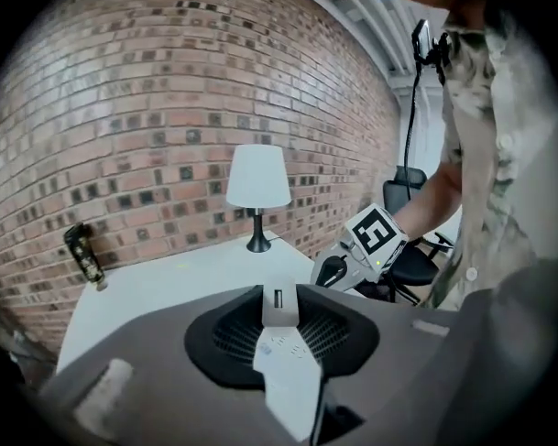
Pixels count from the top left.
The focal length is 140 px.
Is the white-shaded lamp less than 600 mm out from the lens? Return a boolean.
true
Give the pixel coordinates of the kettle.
not in frame
